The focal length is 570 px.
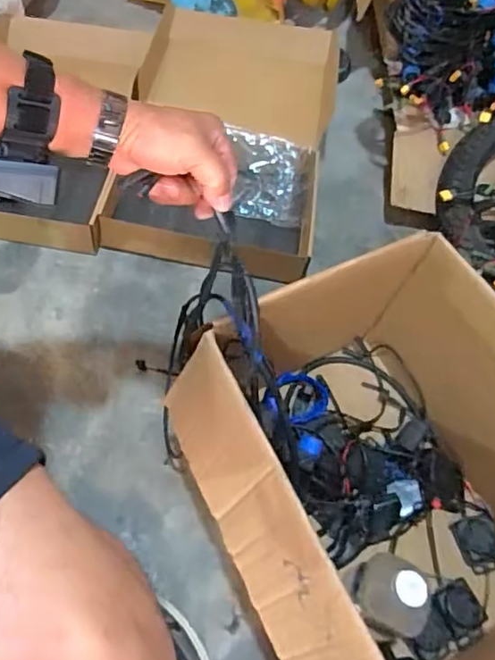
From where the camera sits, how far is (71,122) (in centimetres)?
38.3

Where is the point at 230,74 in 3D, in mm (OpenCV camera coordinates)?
(-38, -551, 1124)

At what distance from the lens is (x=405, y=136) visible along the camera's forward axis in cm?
102.8

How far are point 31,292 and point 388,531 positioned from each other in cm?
61.6

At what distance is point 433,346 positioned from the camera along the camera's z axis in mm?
806

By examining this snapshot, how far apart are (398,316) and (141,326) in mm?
384

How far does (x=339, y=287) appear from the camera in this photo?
0.683 meters

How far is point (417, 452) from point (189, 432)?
355mm

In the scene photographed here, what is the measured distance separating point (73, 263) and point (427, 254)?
0.566 meters

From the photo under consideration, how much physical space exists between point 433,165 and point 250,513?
2.281 ft

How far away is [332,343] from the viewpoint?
87.2 centimetres

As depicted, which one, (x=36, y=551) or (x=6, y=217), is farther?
(x=6, y=217)

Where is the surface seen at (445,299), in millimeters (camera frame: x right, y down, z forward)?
(238, -48, 724)

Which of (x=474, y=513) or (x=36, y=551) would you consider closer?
(x=36, y=551)

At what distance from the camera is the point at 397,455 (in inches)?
33.35

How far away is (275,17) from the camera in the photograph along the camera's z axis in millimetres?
1153

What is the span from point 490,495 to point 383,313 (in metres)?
0.264

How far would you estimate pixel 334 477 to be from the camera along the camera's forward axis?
30.72 inches

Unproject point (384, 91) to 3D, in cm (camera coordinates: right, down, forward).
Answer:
(26.6, -47.3, 105.8)

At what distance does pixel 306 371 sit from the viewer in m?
0.910
